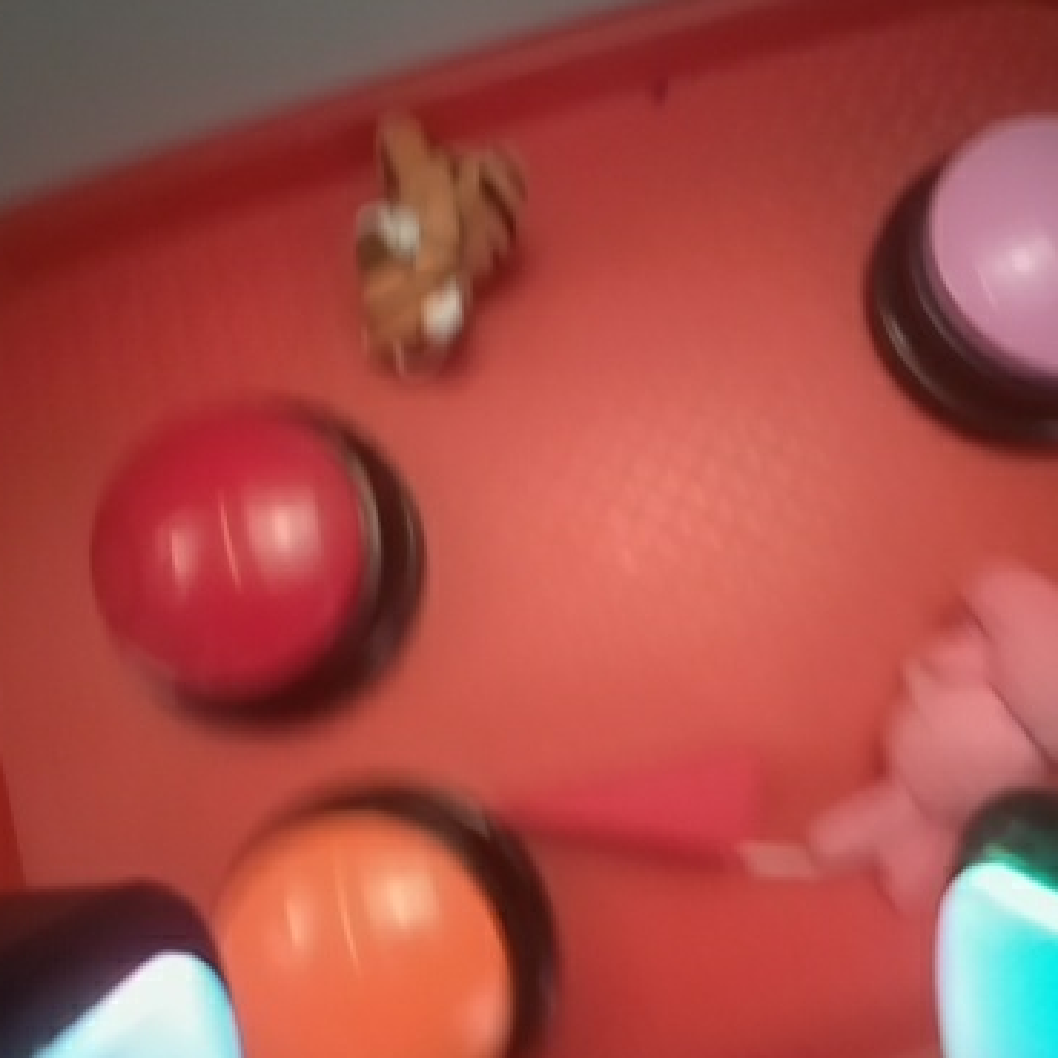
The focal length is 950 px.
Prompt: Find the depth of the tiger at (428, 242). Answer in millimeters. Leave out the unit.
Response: 235

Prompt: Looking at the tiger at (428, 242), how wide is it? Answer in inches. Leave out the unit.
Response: 1.5

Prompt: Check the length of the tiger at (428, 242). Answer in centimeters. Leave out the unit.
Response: 5.8

